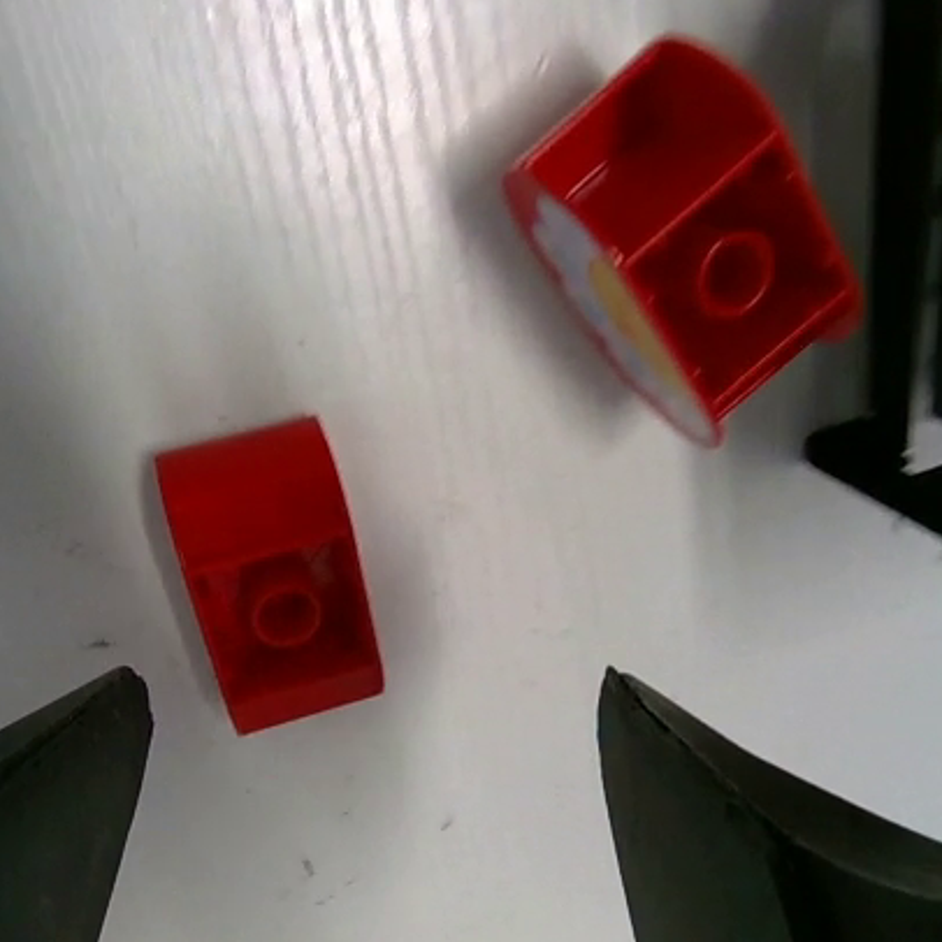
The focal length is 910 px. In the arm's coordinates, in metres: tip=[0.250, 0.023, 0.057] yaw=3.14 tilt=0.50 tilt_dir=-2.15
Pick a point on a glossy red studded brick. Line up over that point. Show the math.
Glossy red studded brick: at (256, 506)
Spot straight below the gripper: (329, 586)
Gap right in the image: about -0.012 m
Gap up in the image: about 0.019 m
Image right, in the arm's axes = (cos(yaw), sin(yaw)) = (cos(3.14), sin(3.14)) = (-1.000, 0.002)
Image up, in the arm's axes = (-sin(yaw), cos(yaw)) = (-0.002, -1.000)
Move = gap right * image right + gap up * image up = -0.012 * (-1.000, 0.002) + 0.019 * (-0.002, -1.000) = (0.012, -0.019) m
Goal = tip + move = (0.250, 0.023) + (0.012, -0.019) = (0.262, 0.004) m
Distance to move = sqrt(0.012^2 + (-0.019)^2) = 0.022 m
Lined up before moving (within 0.02 m)? 0.022 >= 0.02, so no
